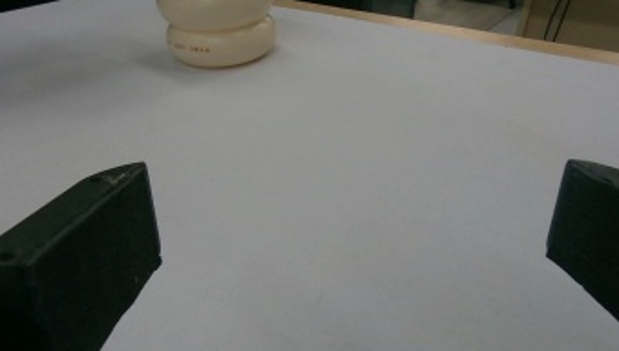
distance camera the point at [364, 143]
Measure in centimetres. Depth: 25.2cm.
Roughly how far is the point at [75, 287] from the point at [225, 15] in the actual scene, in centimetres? Best guess: 31.1cm.
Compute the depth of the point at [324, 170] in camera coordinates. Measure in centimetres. Its depth is about 23.1cm.
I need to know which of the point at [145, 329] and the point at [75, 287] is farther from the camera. Farther: the point at [145, 329]
